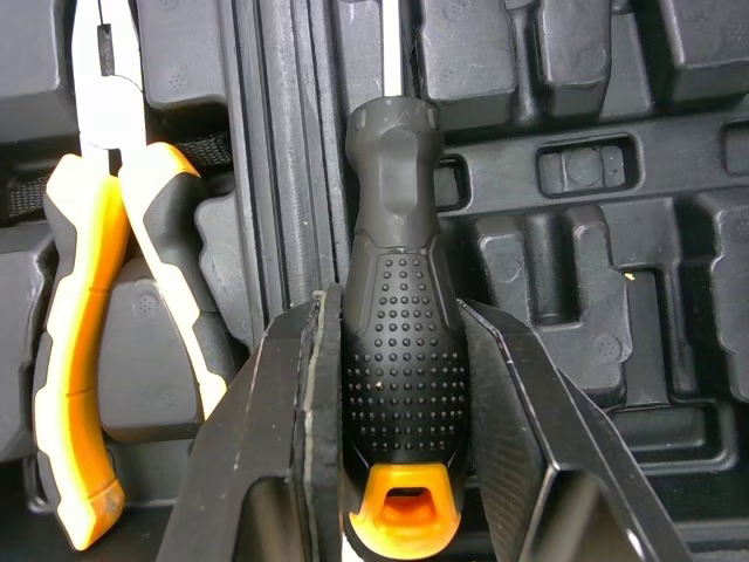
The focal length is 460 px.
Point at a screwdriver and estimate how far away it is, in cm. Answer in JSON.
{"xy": [404, 362], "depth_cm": 7.7}
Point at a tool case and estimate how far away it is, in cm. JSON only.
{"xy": [591, 180], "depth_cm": 11.4}
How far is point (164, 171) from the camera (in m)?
0.107
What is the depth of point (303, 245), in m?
0.105
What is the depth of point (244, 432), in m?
0.057
